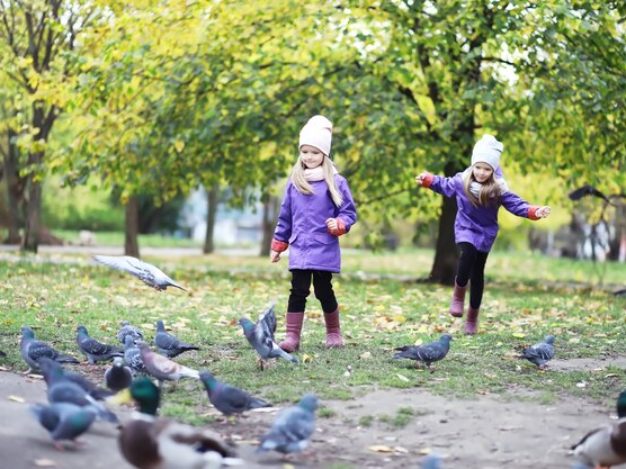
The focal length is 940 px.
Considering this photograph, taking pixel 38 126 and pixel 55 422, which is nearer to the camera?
pixel 55 422

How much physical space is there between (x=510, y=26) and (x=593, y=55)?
2.13 m

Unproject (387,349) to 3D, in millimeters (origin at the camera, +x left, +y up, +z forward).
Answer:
(-670, -1027, 8366)

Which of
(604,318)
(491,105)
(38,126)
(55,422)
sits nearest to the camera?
(55,422)

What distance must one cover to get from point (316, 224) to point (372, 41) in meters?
7.98

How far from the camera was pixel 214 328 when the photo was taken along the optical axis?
9601mm

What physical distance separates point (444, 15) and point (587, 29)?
217cm

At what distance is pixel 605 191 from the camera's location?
20130mm

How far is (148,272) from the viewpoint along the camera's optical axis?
754 cm

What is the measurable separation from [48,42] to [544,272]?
48.0 feet

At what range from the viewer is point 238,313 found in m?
11.2

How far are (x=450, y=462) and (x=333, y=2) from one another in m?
12.2

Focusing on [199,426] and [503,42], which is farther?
[503,42]

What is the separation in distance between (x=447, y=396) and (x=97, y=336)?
3819 millimetres

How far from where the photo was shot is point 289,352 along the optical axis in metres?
7.94

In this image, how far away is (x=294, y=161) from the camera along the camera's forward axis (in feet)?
57.8

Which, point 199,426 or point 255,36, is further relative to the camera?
point 255,36

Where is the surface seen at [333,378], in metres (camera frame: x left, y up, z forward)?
(-0.15, -1.05, 6.82)

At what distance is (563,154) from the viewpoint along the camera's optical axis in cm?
1594

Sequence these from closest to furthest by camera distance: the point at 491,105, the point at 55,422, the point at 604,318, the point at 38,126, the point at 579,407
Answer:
the point at 55,422 → the point at 579,407 → the point at 604,318 → the point at 491,105 → the point at 38,126

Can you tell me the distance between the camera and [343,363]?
295 inches

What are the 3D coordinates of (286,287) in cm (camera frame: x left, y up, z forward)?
(44, -87, 1548)

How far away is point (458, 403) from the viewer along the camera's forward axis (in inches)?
240
